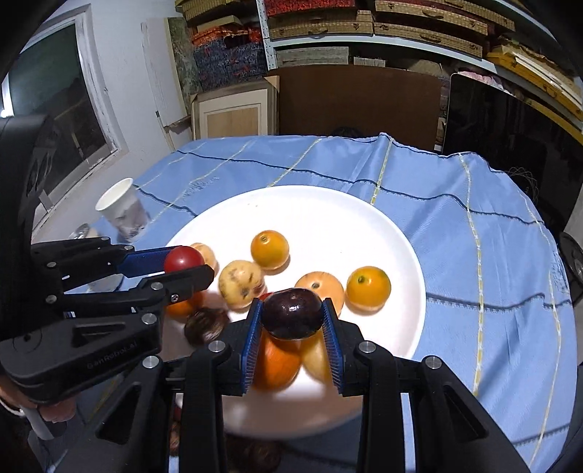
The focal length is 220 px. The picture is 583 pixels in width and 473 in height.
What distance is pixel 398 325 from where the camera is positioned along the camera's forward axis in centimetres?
15.4

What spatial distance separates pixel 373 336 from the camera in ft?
0.54

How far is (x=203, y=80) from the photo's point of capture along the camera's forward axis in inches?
45.25

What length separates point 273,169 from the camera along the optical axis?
0.38 m

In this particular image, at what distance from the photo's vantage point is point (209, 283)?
143 mm

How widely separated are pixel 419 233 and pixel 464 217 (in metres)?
0.09

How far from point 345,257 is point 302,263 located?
0.144 ft

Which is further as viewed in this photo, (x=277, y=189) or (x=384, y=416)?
(x=277, y=189)

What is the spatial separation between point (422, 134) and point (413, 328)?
3.571 feet

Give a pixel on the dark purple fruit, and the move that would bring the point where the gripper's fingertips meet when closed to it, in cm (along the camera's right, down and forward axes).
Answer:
(292, 317), offset (-0.1, -0.4, -2.9)

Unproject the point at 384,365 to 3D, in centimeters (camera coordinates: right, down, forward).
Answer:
(3.1, 3.9, 6.3)

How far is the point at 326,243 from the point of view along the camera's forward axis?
0.24 m

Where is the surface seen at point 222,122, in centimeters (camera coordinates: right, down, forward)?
(-43.3, -77.0, 117.5)

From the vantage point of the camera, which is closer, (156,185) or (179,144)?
(156,185)

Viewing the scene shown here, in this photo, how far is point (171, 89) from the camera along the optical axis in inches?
40.59

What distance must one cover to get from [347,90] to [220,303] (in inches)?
43.92

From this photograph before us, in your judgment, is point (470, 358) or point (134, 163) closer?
point (470, 358)

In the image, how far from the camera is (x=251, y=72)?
3.380 feet
